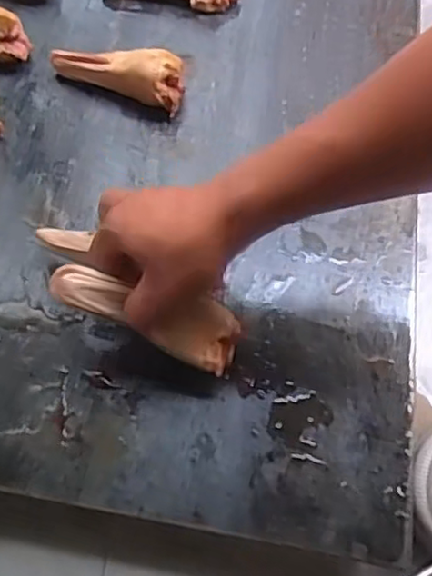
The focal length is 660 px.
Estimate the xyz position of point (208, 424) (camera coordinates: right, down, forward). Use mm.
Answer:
(-5, 95, 465)

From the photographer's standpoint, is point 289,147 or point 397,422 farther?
point 397,422

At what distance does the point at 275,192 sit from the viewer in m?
0.360

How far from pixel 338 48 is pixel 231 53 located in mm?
103

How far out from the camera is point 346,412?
18.48 inches

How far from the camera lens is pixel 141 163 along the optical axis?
563 mm

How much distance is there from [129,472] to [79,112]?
0.318 metres

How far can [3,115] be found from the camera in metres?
0.577

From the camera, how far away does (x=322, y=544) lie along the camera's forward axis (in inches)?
16.95

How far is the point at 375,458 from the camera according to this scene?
45.6 centimetres

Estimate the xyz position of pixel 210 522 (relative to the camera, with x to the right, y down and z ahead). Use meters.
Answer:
(-0.004, 0.151, 0.436)

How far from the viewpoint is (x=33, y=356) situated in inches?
19.12

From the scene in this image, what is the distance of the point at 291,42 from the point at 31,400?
406 mm

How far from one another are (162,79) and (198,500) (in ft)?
1.105

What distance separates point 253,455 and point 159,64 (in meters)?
0.327

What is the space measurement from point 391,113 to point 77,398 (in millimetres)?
290

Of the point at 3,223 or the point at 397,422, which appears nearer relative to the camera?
the point at 397,422

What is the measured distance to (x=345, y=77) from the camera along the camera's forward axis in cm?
60.9

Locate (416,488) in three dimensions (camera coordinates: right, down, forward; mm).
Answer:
(136, 136, 466)

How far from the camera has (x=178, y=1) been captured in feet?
2.087

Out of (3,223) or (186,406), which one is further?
(3,223)

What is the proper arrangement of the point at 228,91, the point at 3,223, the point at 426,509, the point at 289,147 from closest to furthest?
the point at 289,147, the point at 426,509, the point at 3,223, the point at 228,91

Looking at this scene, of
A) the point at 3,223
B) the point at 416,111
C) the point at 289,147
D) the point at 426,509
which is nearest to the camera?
the point at 416,111
